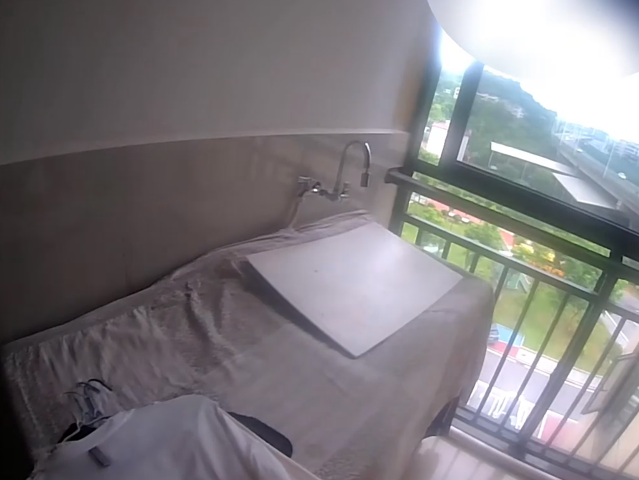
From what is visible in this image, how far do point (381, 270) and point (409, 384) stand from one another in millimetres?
450

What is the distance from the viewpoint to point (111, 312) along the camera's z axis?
2.531 feet

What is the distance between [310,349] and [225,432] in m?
0.30

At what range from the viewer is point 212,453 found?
0.51 metres

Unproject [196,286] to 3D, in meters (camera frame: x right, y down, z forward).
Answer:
(-0.299, 0.108, 0.910)

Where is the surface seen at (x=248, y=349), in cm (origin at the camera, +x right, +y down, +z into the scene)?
(-15.3, 21.8, 77.6)

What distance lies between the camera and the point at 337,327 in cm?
87.5

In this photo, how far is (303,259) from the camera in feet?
3.55

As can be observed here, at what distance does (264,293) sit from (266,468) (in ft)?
1.56

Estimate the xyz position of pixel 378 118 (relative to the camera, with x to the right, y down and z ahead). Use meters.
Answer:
(0.195, -0.429, 1.346)

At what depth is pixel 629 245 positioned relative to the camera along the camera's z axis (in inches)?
41.67

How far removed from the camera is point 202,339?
781 mm

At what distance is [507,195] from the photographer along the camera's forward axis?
1.35 meters

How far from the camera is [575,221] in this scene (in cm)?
120.8

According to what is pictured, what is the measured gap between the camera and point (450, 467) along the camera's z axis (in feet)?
5.19
